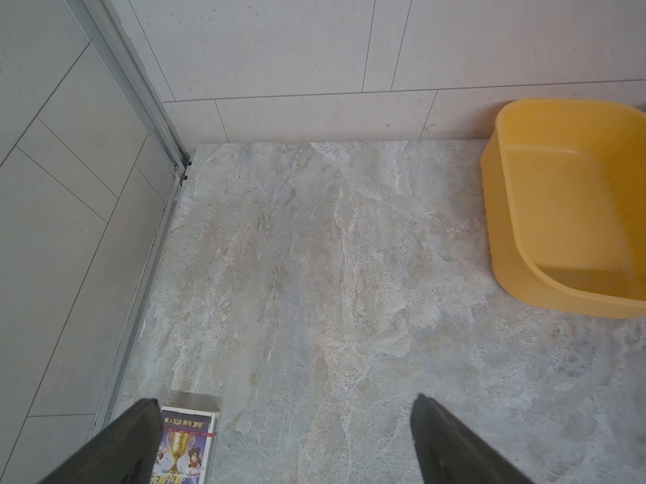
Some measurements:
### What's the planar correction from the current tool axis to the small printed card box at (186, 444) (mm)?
97 mm to the left and 179 mm down

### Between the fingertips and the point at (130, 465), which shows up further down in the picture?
the point at (130, 465)

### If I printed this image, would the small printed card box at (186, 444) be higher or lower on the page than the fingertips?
lower

